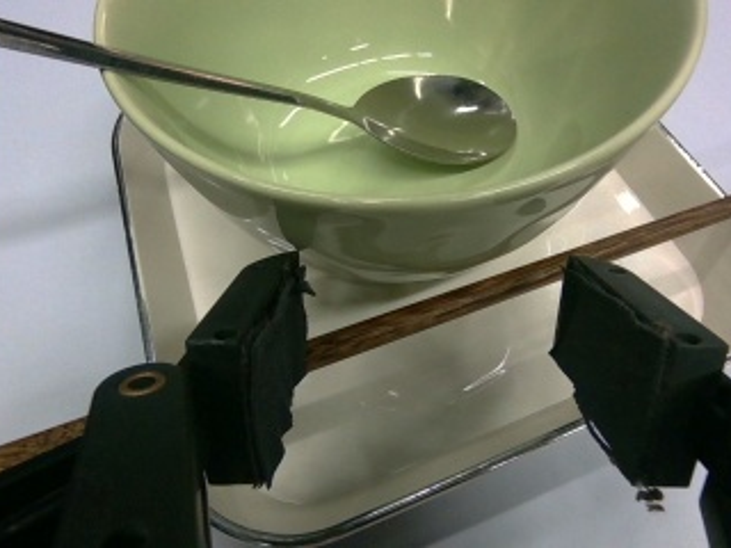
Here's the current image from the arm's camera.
Find a green bowl. Give the pixel, then the depth in cm.
Answer: (394, 174), 14.7 cm
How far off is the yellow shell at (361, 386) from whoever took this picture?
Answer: can't see any yellow shell
Locate a small metal tray with one point.
Answer: (704, 240)
Could you estimate how far the wooden chopstick at (613, 243) is from the camera?
Answer: about 10.4 cm
